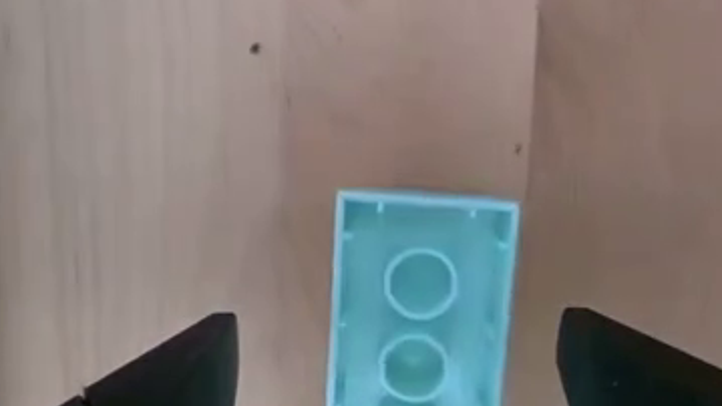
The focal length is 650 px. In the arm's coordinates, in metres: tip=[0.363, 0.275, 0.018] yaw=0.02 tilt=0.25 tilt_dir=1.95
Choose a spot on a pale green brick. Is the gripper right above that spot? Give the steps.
Pale green brick: pixel (421, 360)
Where the gripper would land: (395, 320)
Gap right in the image ~ 0.005 m
Gap up in the image ~ -0.008 m
Image right, in the arm's axes = (cos(yaw), sin(yaw)) = (cos(0.02), sin(0.02)) = (1.000, 0.020)
Image up, in the arm's axes = (-sin(yaw), cos(yaw)) = (-0.020, 1.000)
Move = gap right * image right + gap up * image up = 0.005 * (1.000, 0.020) + (-0.008) * (-0.020, 1.000) = (0.005, -0.008) m
New position = tip + move = (0.363, 0.275) + (0.005, -0.008) = (0.368, 0.267) m
Length of the move = sqrt(0.005**2 + (-0.008)**2) = 0.009 m
Lined up (within 0.02 m)? 0.009 < 0.02, so yes
